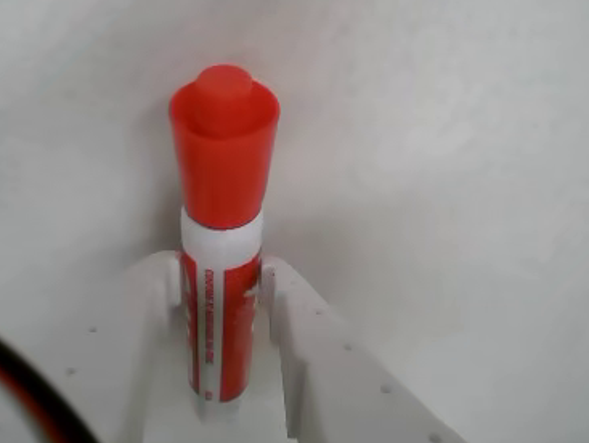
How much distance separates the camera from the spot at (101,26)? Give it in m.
0.100 m.
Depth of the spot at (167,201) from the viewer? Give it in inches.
I'd estimate 5.1 in.
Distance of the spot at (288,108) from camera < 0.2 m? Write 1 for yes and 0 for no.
1
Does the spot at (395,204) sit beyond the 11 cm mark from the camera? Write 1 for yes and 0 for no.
1
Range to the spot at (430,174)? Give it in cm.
The spot at (430,174) sits about 13.3 cm away.
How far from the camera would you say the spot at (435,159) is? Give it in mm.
Depth: 131 mm.
